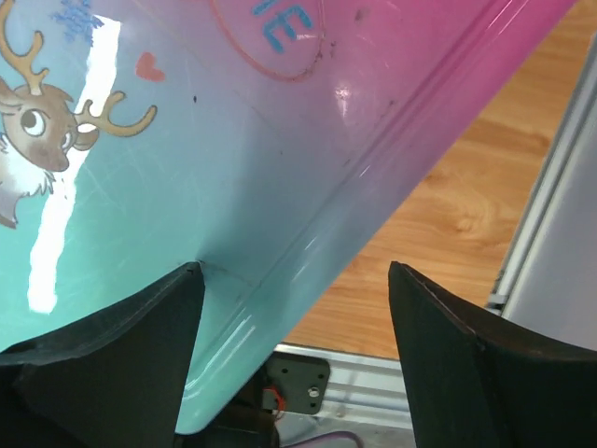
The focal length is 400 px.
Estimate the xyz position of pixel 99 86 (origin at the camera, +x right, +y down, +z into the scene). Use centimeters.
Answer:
(-6.4, -4.4, 12.7)

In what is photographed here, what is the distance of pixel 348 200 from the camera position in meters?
0.143

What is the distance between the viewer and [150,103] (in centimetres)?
12.9

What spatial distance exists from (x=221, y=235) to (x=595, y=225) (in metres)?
0.395

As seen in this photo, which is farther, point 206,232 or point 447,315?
point 206,232

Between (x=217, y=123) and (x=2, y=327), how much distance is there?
119 millimetres

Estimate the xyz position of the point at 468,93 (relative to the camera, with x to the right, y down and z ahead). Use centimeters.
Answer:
(5.6, -4.3, 13.2)

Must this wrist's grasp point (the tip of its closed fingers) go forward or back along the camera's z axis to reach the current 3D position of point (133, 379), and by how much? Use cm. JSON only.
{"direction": "back", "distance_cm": 6.1}

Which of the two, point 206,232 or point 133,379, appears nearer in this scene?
point 133,379

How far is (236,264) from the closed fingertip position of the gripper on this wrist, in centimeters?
1.6

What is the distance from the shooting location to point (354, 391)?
1.476 feet

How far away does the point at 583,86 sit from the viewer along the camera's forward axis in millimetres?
388

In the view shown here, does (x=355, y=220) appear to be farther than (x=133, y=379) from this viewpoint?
Yes

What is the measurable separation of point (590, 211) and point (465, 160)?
14.6 centimetres

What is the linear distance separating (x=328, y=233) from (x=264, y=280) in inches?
1.20

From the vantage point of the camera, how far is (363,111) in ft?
0.435

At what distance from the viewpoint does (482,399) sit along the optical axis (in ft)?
0.237

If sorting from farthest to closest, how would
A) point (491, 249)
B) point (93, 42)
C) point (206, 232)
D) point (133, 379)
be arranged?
point (491, 249) → point (206, 232) → point (93, 42) → point (133, 379)

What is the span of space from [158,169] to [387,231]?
28.5 cm

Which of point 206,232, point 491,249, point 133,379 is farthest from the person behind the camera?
point 491,249

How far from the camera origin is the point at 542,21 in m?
0.126

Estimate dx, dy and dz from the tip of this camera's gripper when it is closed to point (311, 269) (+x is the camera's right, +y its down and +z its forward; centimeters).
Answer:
(1.2, 0.0, 0.1)

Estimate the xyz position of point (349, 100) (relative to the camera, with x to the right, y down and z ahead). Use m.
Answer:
(0.017, -0.041, 0.131)

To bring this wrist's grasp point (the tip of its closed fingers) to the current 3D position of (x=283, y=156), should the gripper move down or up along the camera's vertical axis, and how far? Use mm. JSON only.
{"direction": "up", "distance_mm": 40}

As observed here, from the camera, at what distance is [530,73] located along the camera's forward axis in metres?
0.344

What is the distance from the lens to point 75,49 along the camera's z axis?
0.123m

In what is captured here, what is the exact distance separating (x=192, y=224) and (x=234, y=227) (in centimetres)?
1.5
